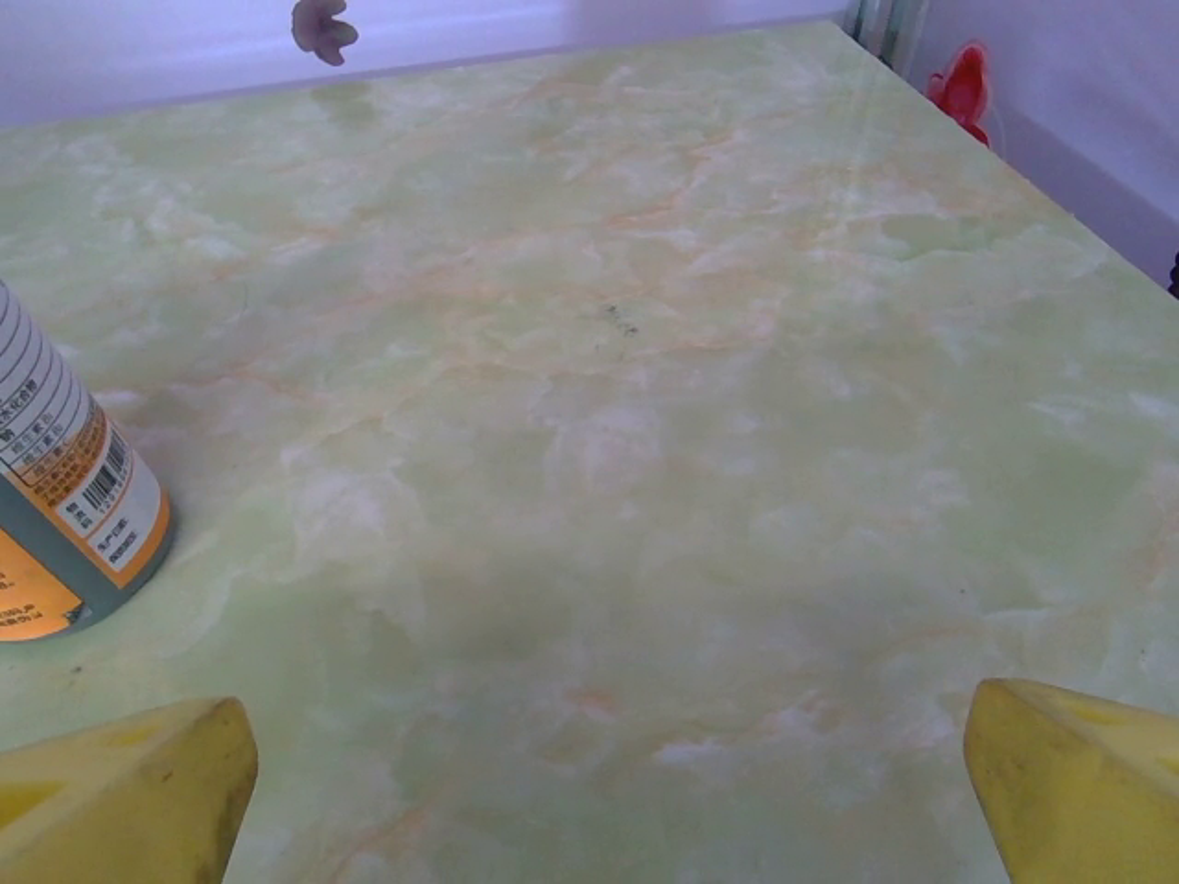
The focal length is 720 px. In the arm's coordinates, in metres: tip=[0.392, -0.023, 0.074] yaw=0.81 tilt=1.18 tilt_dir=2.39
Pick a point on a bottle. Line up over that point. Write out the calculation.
Bottle: pixel (65, 500)
Going straight down, the gripper lands at: (617, 849)
Error right in the picture ~ -0.118 m
Error up in the picture ~ 0.060 m
Picture right, in the arm's axes = (cos(yaw), sin(yaw)) = (cos(0.81), sin(0.81)) = (0.689, 0.724)
Picture up, in the arm's axes = (-sin(yaw), cos(yaw)) = (-0.724, 0.689)
Move = error right * picture right + error up * picture up = -0.118 * (0.689, 0.724) + 0.060 * (-0.724, 0.689) = (-0.125, -0.044) m
New position = tip + move = (0.392, -0.023) + (-0.125, -0.044) = (0.267, -0.067) m
Distance to move = sqrt((-0.125)**2 + (-0.044)**2) = 0.133 m
Already lined up (within 0.02 m)? 0.133 >= 0.02, so no
